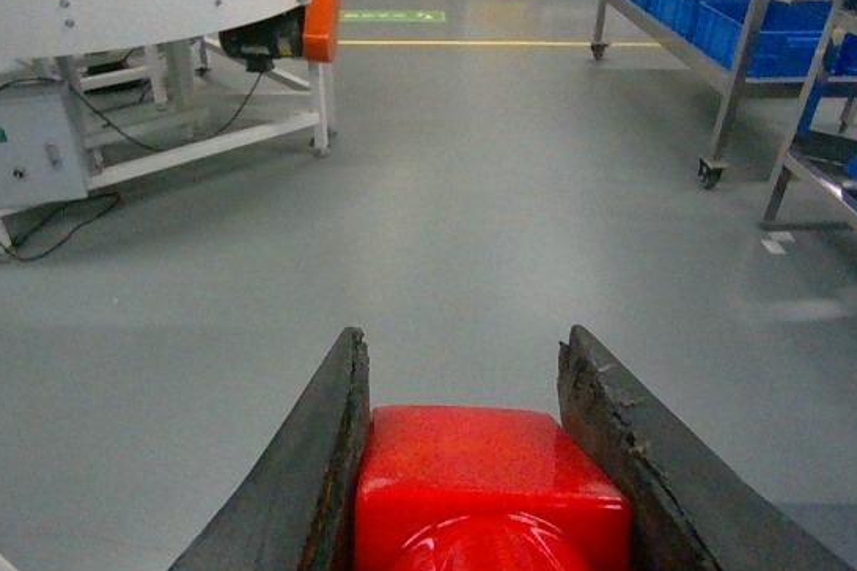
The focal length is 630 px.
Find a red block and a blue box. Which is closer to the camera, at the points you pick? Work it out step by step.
Red block: at (442, 466), depth ≈ 7.7 cm
Blue box: at (725, 27), depth ≈ 219.8 cm
Comparison: 7.7 < 219.8
Answer: red block
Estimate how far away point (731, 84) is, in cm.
208.4
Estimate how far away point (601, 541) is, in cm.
7.2
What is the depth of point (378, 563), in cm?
7.3
